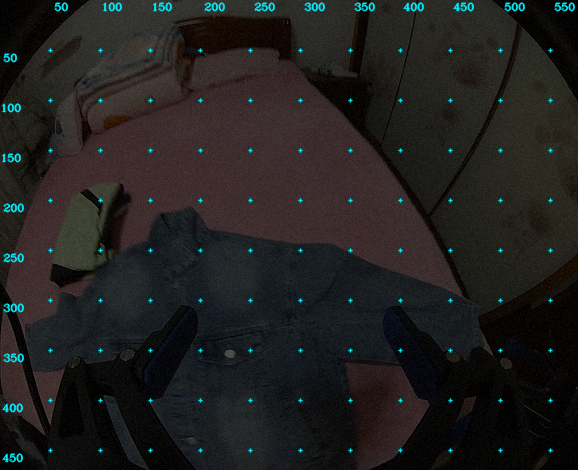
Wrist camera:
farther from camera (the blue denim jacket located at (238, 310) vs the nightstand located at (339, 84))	the nightstand
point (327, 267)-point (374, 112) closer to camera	point (327, 267)
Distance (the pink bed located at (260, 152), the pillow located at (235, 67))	0.918 m
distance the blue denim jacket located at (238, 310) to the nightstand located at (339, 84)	1.587 m
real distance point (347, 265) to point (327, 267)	0.041 m
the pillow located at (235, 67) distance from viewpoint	1.020 m
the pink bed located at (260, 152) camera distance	0.649 m
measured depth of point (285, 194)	0.551 m
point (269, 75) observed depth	1.087 m
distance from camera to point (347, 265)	0.408 m
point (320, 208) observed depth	0.527 m
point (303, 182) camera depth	0.575 m
